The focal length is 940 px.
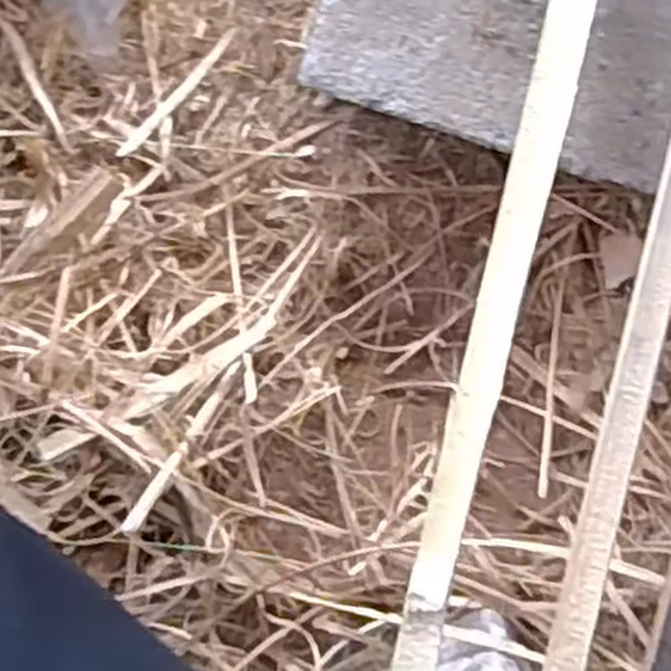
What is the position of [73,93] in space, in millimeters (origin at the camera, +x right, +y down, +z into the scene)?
(-151, -140, 529)

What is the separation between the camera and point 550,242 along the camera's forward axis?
1.744 feet

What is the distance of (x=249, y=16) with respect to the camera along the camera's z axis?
0.52 meters

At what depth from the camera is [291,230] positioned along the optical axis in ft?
1.76

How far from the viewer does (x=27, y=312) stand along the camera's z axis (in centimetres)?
50.3

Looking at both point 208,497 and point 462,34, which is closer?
point 462,34

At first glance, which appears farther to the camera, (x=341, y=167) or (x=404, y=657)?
(x=341, y=167)

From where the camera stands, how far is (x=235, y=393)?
519 millimetres

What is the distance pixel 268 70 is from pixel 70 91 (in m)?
0.11

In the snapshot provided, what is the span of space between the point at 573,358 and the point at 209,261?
0.22 m

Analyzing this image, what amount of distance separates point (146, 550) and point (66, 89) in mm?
267

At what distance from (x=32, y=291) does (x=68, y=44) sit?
5.57 inches

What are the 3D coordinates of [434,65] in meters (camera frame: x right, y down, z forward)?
(0.049, -0.133, 0.447)

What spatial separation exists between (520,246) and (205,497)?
225 mm

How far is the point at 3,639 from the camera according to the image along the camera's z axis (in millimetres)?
373

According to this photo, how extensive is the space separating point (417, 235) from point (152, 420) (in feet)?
0.59

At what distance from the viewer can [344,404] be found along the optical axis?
0.56 meters

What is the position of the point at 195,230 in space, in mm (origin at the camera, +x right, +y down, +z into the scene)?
(-81, -61, 542)

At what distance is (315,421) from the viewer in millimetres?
555

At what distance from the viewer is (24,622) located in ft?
1.24

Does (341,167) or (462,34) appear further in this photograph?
(341,167)
